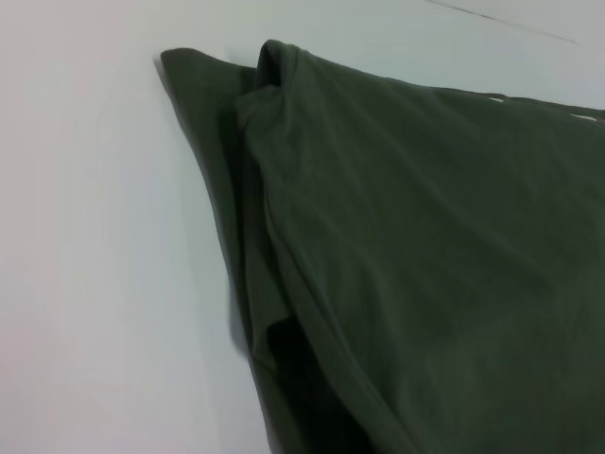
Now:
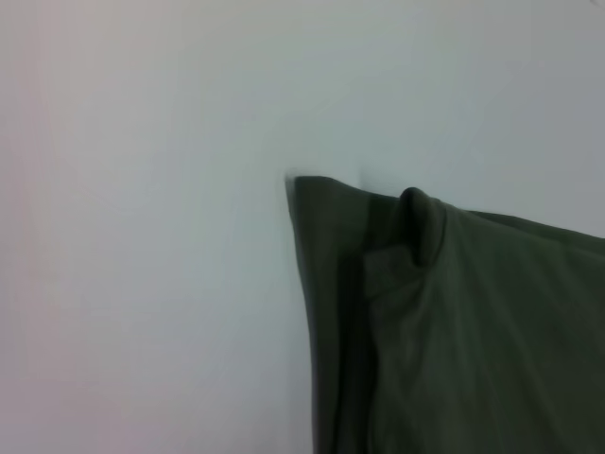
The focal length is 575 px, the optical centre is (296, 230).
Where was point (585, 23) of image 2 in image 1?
[490, 40]
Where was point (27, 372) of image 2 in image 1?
out of view
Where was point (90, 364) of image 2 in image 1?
out of view
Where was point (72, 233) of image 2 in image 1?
out of view
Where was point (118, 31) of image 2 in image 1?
out of view
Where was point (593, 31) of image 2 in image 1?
[500, 47]
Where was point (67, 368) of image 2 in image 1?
out of view
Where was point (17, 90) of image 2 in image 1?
out of view
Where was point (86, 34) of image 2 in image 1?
out of view
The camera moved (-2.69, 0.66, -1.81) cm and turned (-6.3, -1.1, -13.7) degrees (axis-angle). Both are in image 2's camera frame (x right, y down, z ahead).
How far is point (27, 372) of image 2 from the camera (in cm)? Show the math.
In image 1: out of view, so can't triangulate
Estimated depth ≈ 16.7 cm
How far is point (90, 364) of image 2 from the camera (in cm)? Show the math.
In image 1: out of view, so can't triangulate
Estimated depth ≈ 17.6 cm
